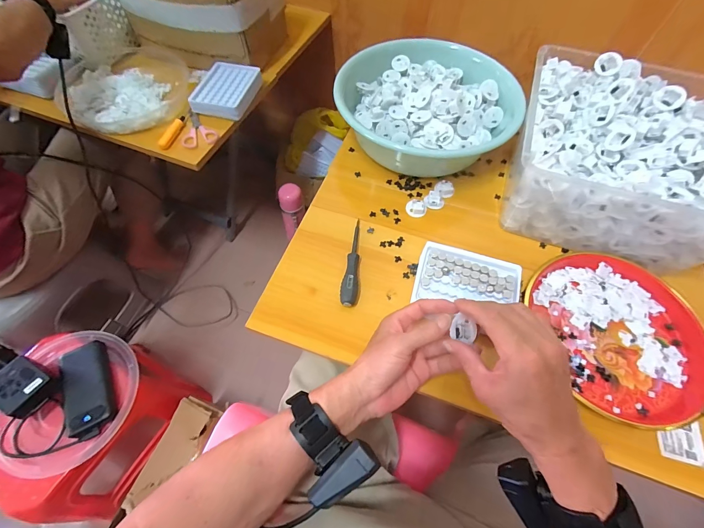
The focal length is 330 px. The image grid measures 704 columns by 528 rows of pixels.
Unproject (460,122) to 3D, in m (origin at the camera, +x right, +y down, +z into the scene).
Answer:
(0.171, -0.222, 0.514)

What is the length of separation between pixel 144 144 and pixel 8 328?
422 millimetres

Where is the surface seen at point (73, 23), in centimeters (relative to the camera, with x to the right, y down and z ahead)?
(-47.0, -40.6, 55.0)

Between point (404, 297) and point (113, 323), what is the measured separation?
730 millimetres

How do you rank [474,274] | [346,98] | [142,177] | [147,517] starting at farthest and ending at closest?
[142,177] > [346,98] > [474,274] > [147,517]

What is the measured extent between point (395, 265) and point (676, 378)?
36.4 cm

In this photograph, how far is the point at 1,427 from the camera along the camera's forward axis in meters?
0.50

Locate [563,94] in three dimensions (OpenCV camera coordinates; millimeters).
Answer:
(290, -232, 447)

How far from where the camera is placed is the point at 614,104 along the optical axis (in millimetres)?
434

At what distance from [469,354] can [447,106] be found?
38.1cm

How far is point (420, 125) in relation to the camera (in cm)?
51.0

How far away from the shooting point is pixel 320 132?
3.112ft

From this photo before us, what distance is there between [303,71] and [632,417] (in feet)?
3.95

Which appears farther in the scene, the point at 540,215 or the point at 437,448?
the point at 437,448

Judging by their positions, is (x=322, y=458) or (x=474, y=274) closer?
(x=322, y=458)

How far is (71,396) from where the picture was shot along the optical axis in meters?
0.54

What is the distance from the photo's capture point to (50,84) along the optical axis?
55.2 centimetres

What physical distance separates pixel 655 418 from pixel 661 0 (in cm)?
67.5

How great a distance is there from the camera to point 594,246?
45.9 centimetres

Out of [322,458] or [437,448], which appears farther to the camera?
[437,448]

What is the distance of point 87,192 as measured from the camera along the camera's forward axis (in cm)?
60.4

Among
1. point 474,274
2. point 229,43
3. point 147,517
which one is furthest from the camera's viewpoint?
point 229,43

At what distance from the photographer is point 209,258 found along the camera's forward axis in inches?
38.76
